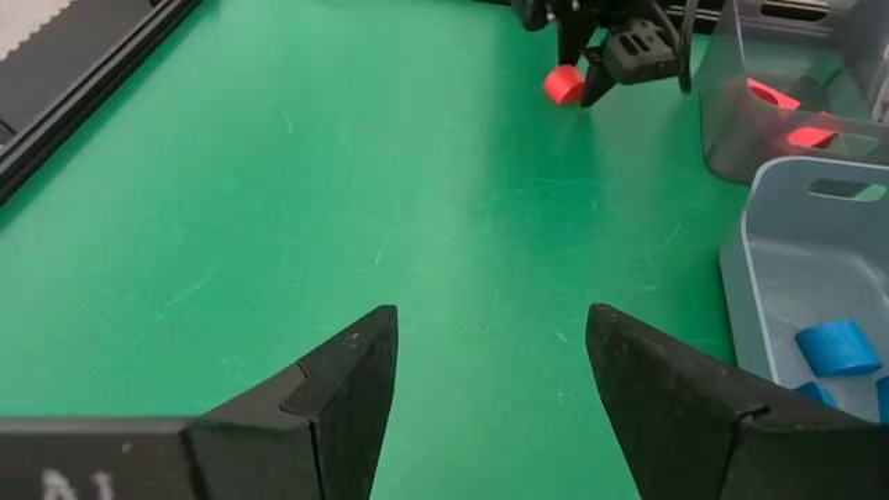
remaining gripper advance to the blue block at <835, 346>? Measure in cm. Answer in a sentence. The blue block at <835, 346> lies ahead of the gripper tips, along the gripper axis, by 15.3 centimeters.
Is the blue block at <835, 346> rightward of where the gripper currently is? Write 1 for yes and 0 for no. 1
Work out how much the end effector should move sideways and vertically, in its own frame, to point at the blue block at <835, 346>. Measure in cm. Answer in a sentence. The alignment correction needed for the blue block at <835, 346> in the tool frame is 23.8 centimeters to the right and 9.8 centimeters down.
